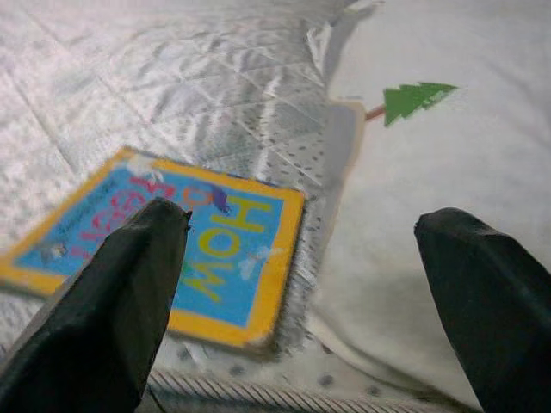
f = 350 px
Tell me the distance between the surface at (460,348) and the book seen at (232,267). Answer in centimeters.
19.1
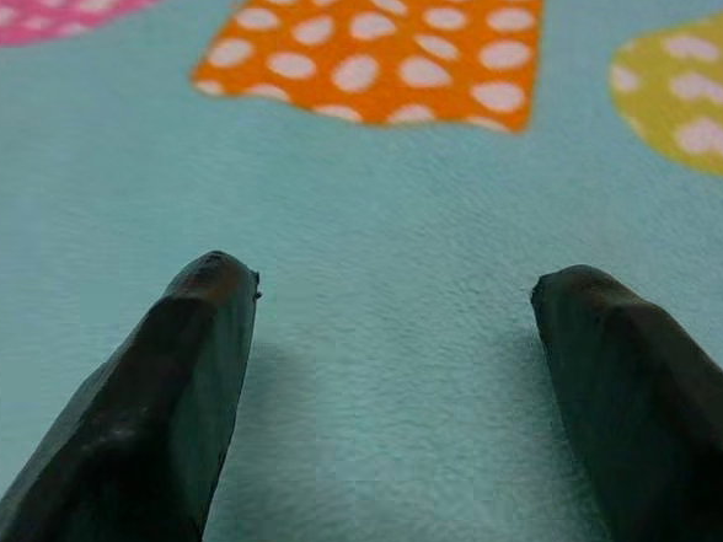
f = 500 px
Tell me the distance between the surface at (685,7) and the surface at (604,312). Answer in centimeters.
21.1
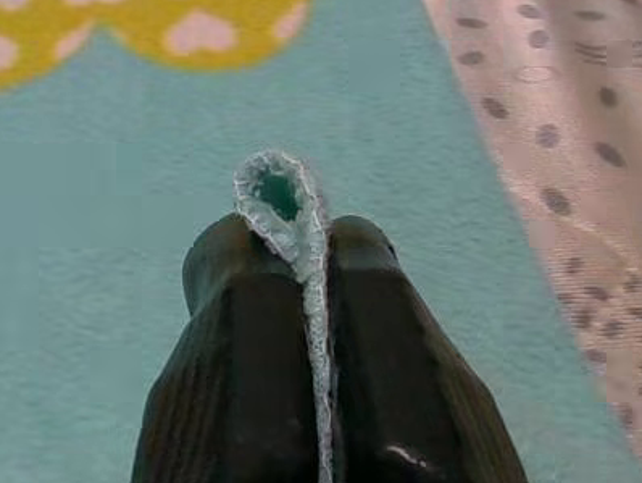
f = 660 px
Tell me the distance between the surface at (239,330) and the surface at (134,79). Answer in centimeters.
12.7
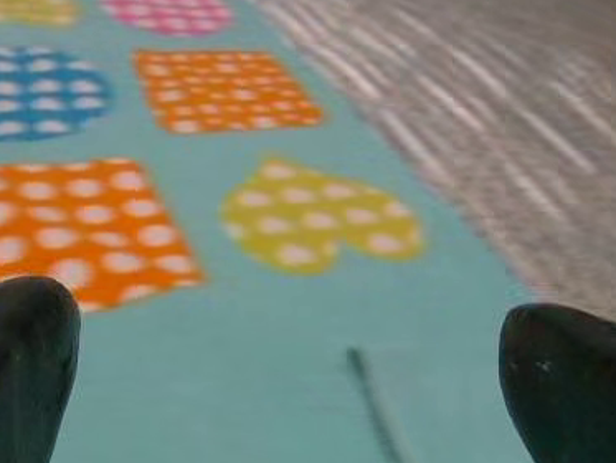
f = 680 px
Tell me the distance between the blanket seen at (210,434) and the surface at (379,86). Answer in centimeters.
42.9
